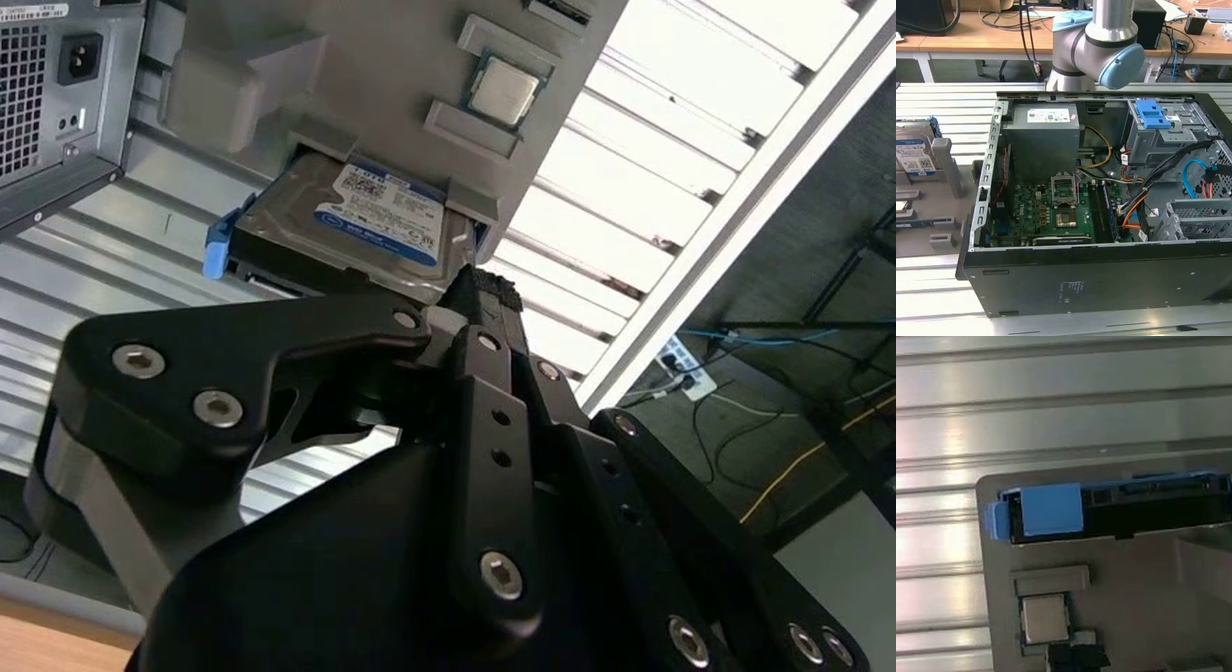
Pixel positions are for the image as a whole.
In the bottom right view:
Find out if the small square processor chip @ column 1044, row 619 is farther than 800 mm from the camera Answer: nope
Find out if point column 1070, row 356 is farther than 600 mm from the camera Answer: nope
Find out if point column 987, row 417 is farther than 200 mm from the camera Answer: yep
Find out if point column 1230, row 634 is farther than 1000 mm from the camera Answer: nope
